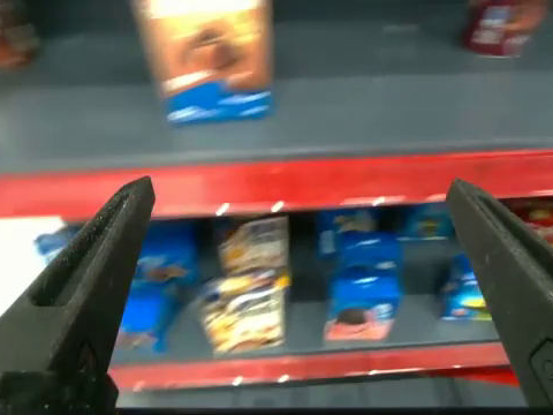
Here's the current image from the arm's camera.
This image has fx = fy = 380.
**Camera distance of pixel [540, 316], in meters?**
0.084 m

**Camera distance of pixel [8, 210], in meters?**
0.303 m

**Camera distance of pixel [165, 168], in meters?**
0.288 m

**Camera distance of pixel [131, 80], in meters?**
0.387 m

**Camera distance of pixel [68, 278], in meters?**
0.085 m

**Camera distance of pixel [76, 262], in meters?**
0.089 m

